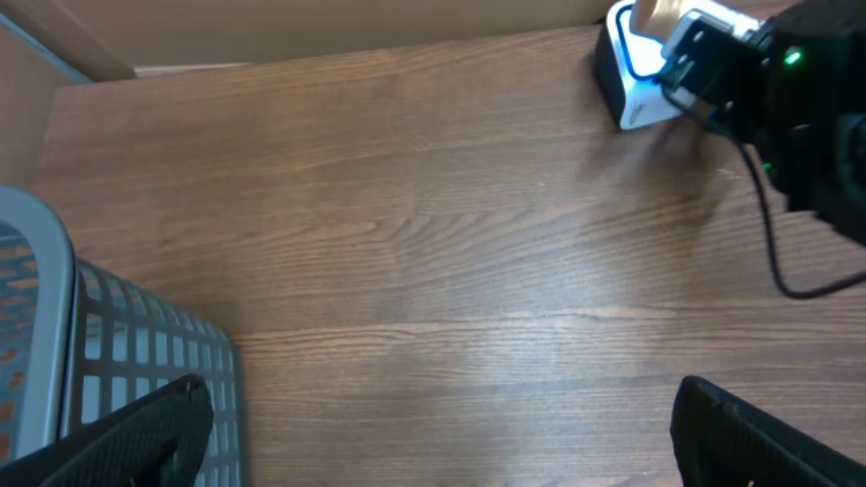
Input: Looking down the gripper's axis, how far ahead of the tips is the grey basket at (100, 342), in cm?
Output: Approximately 14 centimetres.
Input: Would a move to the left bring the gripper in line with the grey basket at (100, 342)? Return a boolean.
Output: True
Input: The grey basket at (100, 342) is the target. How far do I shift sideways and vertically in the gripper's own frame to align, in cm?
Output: Left by 21 centimetres, then down by 10 centimetres.
